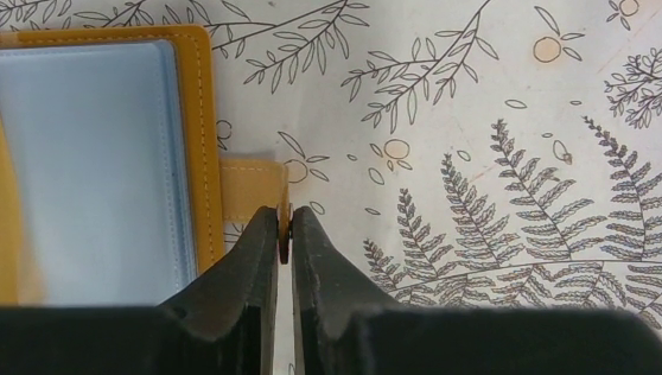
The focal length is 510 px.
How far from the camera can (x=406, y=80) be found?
163mm

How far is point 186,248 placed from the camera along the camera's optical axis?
0.529ft

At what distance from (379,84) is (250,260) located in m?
0.084

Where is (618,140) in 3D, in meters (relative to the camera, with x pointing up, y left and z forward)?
(0.016, -0.094, 0.175)

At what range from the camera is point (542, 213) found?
17.9 cm

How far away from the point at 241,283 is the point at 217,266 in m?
0.010

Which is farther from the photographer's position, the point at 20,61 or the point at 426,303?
the point at 426,303

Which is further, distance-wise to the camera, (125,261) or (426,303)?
(426,303)

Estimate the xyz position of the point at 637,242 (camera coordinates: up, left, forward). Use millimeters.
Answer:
(-19, -105, 186)

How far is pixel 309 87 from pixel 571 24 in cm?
8.4

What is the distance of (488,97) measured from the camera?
0.548 ft

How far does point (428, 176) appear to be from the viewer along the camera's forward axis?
172mm

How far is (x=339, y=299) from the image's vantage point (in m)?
0.082

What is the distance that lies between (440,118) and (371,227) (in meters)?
0.042

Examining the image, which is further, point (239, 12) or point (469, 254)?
point (469, 254)

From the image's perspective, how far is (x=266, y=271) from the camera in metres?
0.098

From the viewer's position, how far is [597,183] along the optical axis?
178 mm

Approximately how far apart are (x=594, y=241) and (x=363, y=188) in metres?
0.082

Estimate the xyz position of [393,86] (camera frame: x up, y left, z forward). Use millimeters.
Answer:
(32, -19, 163)

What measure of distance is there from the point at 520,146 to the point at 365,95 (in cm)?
5.4

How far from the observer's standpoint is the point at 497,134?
17.1 cm
